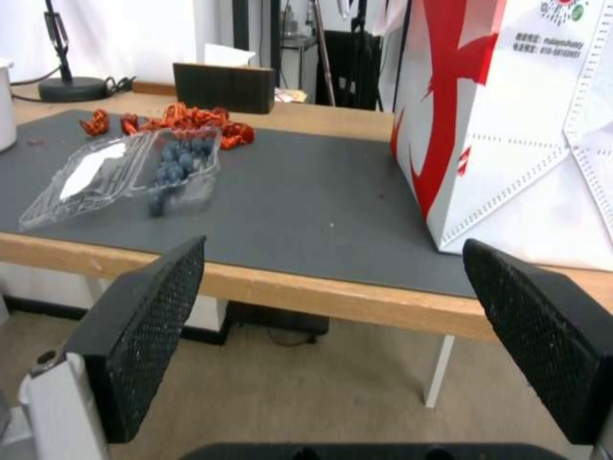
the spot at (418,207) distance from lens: 41.2 centimetres
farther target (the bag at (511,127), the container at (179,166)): the container
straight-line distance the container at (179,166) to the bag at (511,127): 38.5 centimetres
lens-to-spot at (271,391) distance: 113.6 centimetres
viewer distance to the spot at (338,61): 267.5 centimetres
